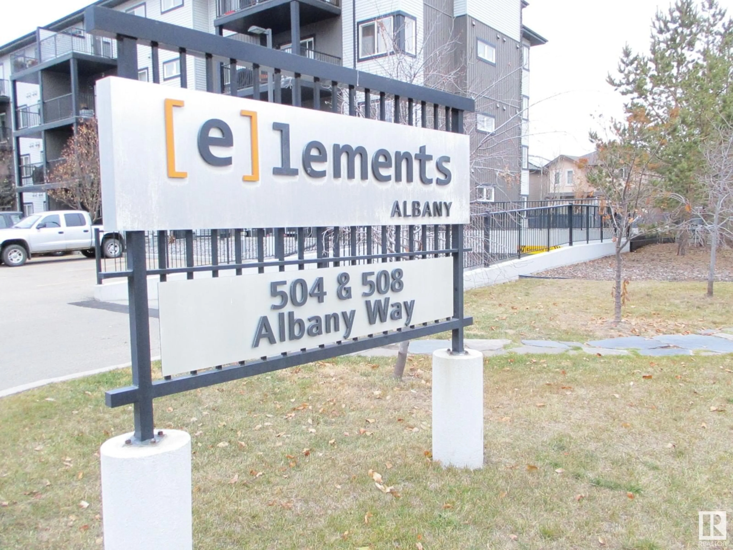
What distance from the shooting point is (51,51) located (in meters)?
29.8

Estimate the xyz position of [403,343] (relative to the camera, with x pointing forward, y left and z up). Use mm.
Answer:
(5977, -356, -670)

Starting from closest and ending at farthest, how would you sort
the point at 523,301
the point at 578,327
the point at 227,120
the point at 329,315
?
the point at 227,120 → the point at 329,315 → the point at 578,327 → the point at 523,301

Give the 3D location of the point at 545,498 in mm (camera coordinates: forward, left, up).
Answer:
(3678, -1071, -1340)

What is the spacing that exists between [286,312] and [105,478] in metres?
1.14

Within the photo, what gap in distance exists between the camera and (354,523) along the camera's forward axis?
3404 mm

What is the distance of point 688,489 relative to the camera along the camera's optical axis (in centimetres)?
376

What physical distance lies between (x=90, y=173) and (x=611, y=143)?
68.6 feet

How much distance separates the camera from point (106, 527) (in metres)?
2.57

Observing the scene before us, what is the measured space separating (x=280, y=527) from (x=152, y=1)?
29228 millimetres

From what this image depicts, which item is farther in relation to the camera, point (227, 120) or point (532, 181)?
point (532, 181)

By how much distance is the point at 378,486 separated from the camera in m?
3.85

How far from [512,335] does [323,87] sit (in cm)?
517

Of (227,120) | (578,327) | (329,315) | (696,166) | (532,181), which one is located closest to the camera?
(227,120)

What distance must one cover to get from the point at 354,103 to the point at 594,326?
6216 millimetres

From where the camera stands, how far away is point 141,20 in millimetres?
2572

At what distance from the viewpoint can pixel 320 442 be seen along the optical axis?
4.57 metres

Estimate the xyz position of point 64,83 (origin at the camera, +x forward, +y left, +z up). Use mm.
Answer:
(30219, 14883, 9416)

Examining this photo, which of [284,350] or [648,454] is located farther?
[648,454]

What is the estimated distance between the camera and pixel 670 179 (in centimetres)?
1738

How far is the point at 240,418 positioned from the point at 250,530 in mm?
1730

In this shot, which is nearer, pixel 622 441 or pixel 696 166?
pixel 622 441

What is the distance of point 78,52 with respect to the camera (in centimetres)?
2697
